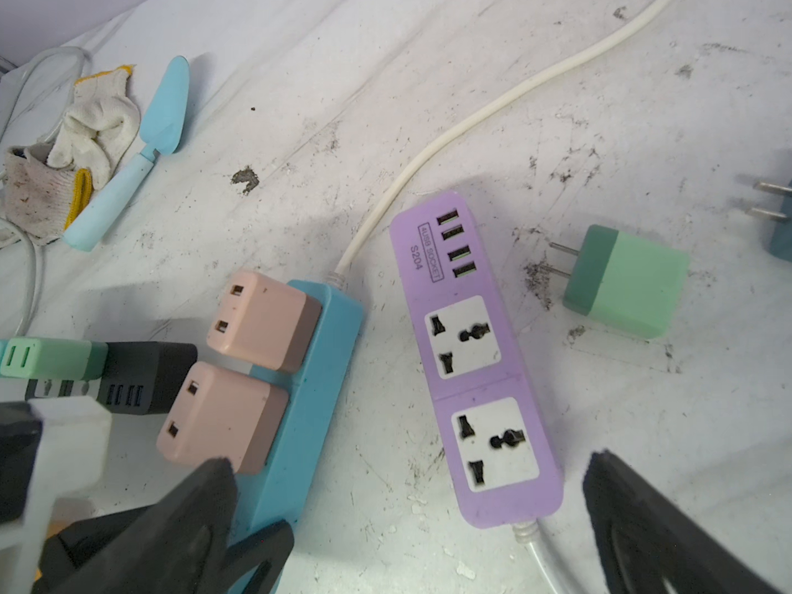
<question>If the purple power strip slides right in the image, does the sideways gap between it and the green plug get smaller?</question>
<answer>yes</answer>
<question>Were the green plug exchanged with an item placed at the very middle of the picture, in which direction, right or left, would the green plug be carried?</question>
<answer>left</answer>
